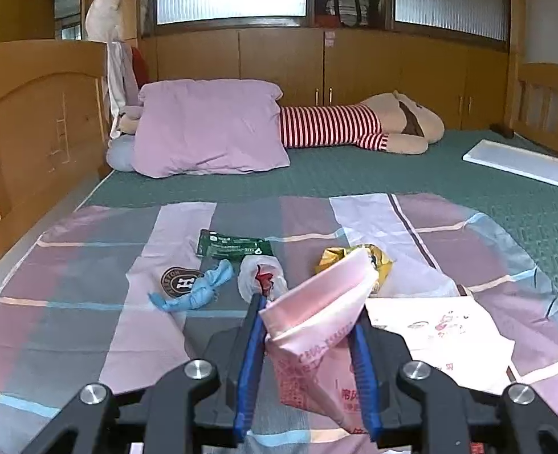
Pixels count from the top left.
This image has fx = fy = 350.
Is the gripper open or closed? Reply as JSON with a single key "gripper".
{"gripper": "closed"}
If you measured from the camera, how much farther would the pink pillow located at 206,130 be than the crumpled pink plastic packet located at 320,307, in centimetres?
approximately 95.5 centimetres
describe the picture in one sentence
A black gripper with blue finger pads is over a bed with a striped sheet and several crumpled wrappers, with a pillow and a stuffed toy in the background.
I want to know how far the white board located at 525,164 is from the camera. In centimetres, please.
approximately 108.8 centimetres
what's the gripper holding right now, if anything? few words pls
a crumpled pink wrapper
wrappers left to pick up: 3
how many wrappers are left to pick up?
There are 3 wrappers left to pick up.
